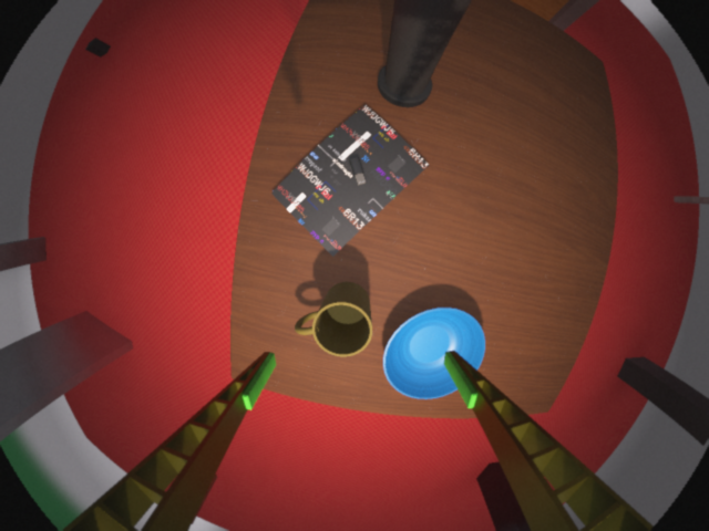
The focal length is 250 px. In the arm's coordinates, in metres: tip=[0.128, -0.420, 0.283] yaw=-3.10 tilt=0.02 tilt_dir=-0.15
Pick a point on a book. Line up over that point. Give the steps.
Book: pixel (335, 185)
Going straight down, the gripper lands at: (362, 264)
Error right in the image ≈ -0.039 m
Error up in the image ≈ 0.121 m
Image right, in the arm's axes = (cos(yaw), sin(yaw)) = (cos(-3.10), sin(-3.10)) = (-0.999, -0.042)
Image up, in the arm's axes = (-sin(yaw), cos(yaw)) = (0.042, -0.999)
Move = error right · image right + error up · image up = -0.039 · (-0.999, -0.042) + 0.121 · (0.042, -0.999) = (0.044, -0.119) m
Goal = tip + move = (0.128, -0.420) + (0.044, -0.119) = (0.172, -0.539) m
Length of the move = √(0.044² + (-0.119)²) = 0.127 m
Lined up already (within 0.02 m)? 0.127 ≥ 0.02, so no
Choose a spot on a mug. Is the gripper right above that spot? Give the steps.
Mug: pixel (341, 321)
Going straight down, the gripper lands at: (362, 264)
Error right in the image ≈ -0.034 m
Error up in the image ≈ -0.095 m
Image right, in the arm's axes = (cos(yaw), sin(yaw)) = (cos(-3.10), sin(-3.10)) = (-0.999, -0.042)
Image up, in the arm's axes = (-sin(yaw), cos(yaw)) = (0.042, -0.999)
Move = error right · image right + error up · image up = -0.034 · (-0.999, -0.042) + (-0.095) · (0.042, -0.999) = (0.030, 0.096) m
Goal = tip + move = (0.128, -0.420) + (0.030, 0.096) = (0.158, -0.324) m
Length of the move = √(0.030² + 0.096²) = 0.101 m
Lined up (within 0.02 m)? 0.101 ≥ 0.02, so no
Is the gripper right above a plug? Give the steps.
Plug: pixel (357, 170)
Going straight down, the gripper lands at: (362, 264)
Error right in the image ≈ -0.005 m
Error up in the image ≈ 0.140 m
Image right, in the arm's axes = (cos(yaw), sin(yaw)) = (cos(-3.10), sin(-3.10)) = (-0.999, -0.042)
Image up, in the arm's axes = (-sin(yaw), cos(yaw)) = (0.042, -0.999)
Move = error right · image right + error up · image up = -0.005 · (-0.999, -0.042) + 0.140 · (0.042, -0.999) = (0.011, -0.140) m
Goal = tip + move = (0.128, -0.420) + (0.011, -0.140) = (0.139, -0.560) m
Length of the move = √(0.011² + (-0.140)²) = 0.140 m
Lined up (within 0.02 m)? 0.140 ≥ 0.02, so no
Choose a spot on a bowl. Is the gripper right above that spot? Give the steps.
Bowl: pixel (428, 349)
Going straight down, the gripper lands at: (362, 264)
Error right in the image ≈ 0.115 m
Error up in the image ≈ -0.151 m
Image right, in the arm's axes = (cos(yaw), sin(yaw)) = (cos(-3.10), sin(-3.10)) = (-0.999, -0.042)
Image up, in the arm's axes = (-sin(yaw), cos(yaw)) = (0.042, -0.999)
Move = error right · image right + error up · image up = 0.115 · (-0.999, -0.042) + (-0.151) · (0.042, -0.999) = (-0.121, 0.146) m
Goal = tip + move = (0.128, -0.420) + (-0.121, 0.146) = (0.007, -0.274) m
Length of the move = √((-0.121)² + 0.146²) = 0.190 m
Lined up (within 0.02 m)? 0.190 ≥ 0.02, so no
